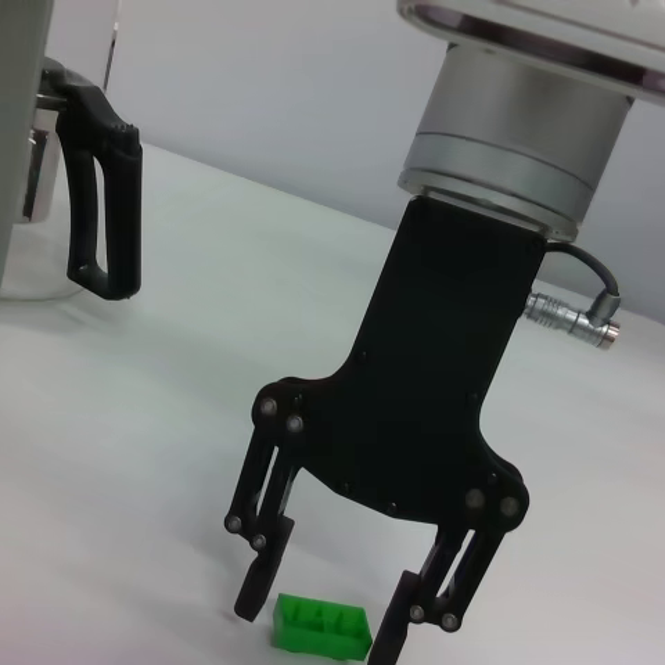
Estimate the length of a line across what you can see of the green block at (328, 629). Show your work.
Actual size: about 3.3 cm
Opposite edges: (273, 620), (370, 637)
Apparent size = sqrt((370 - 273)^2 + (637 - 620)^2) = 98 px
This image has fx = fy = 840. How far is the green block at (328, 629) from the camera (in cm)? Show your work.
Depth = focal length * actual size / apparent size = 840 * 3.3 / 98 = 28.3 cm
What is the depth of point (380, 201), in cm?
83.8
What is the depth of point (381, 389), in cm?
25.2
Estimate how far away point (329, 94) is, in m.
0.812
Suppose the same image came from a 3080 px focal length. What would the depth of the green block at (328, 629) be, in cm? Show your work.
Depth = focal length * actual size / apparent size = 3080 * 3.3 / 98 = 103.7 cm
